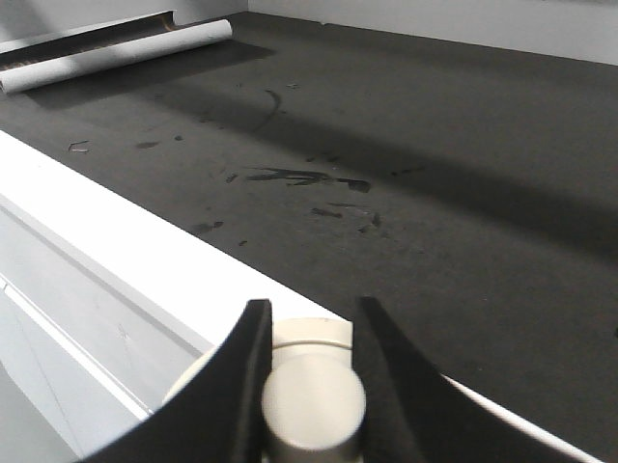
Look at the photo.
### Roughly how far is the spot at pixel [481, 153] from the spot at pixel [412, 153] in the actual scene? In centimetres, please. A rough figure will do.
7 centimetres

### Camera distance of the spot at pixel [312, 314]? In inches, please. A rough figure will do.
12 inches

